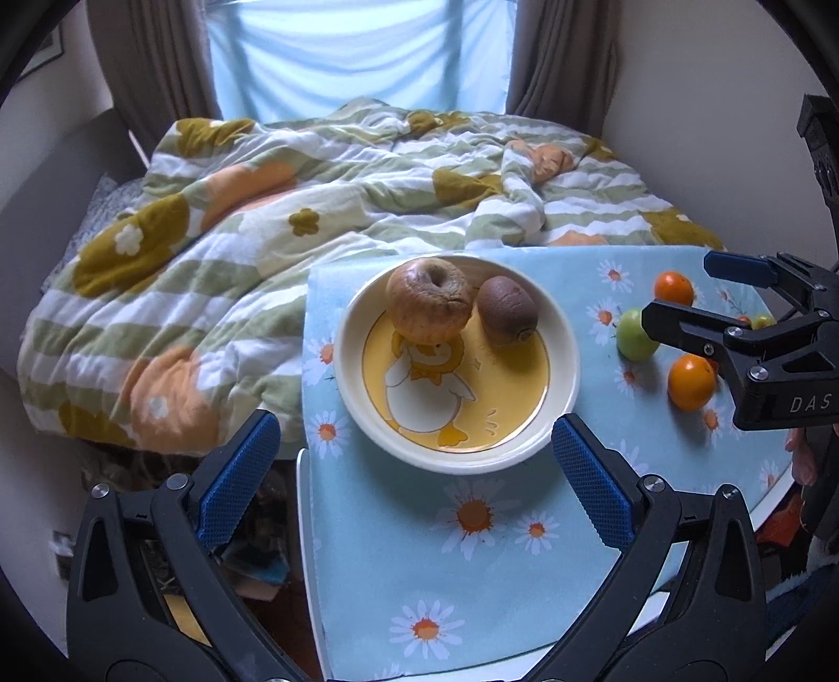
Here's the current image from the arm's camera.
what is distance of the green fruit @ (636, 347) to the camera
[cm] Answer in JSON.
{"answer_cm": 25.7}
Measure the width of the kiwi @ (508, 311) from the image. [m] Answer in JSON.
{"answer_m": 0.048}
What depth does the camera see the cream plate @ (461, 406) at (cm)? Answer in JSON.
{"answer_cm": 24.9}
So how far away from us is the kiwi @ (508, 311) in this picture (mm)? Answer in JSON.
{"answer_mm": 261}
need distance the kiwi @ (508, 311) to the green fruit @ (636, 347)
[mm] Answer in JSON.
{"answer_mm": 137}
